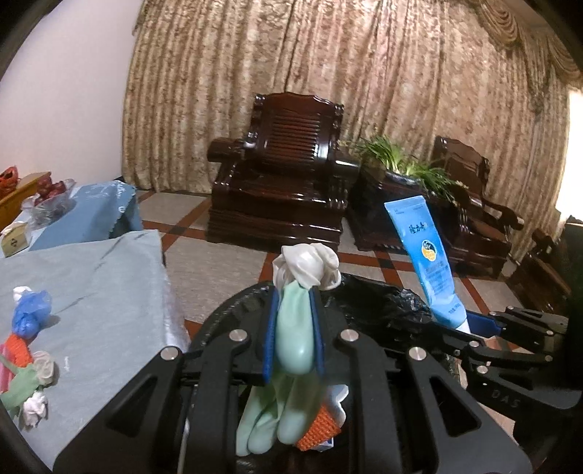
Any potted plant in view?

Yes.

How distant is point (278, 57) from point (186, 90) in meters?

0.90 meters.

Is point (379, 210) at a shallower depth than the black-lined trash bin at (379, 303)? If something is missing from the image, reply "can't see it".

No.

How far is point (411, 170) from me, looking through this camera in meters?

1.35 meters.

